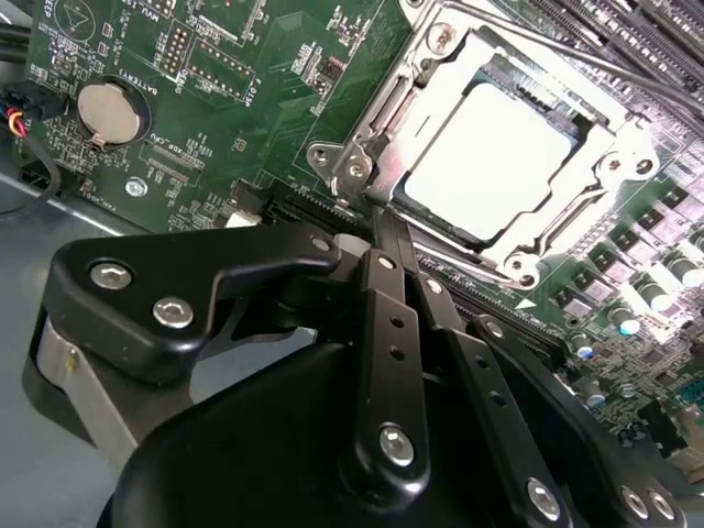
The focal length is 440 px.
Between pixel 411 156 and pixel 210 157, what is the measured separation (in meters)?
0.07

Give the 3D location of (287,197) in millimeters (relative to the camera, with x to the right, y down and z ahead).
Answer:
(-22, -23, 153)

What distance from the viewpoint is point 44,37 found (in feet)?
0.44

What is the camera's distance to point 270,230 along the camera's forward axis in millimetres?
107

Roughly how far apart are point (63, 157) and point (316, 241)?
11.0 centimetres

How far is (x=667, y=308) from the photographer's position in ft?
0.55

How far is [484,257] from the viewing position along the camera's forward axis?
6.33 inches

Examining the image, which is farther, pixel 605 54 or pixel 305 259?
pixel 605 54

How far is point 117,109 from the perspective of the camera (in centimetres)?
14.0

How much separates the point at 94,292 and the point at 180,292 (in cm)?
1.4

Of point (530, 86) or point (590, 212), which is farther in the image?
point (590, 212)

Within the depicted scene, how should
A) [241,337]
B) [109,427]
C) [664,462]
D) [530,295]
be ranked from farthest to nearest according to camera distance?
[664,462]
[530,295]
[241,337]
[109,427]

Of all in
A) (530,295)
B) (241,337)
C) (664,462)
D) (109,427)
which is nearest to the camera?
(109,427)

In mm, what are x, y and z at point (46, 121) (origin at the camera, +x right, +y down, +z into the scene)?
(-105, -48, 149)

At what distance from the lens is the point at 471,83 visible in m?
0.13

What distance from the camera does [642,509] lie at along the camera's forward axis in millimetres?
76

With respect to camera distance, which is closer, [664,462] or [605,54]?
[605,54]

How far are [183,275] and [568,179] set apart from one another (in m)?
0.12

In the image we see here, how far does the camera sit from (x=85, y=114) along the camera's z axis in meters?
0.14

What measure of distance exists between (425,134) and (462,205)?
2.8cm

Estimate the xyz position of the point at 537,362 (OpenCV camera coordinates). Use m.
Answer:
(0.047, 0.025, 0.110)

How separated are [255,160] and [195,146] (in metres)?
0.02

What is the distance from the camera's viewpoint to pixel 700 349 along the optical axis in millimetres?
183
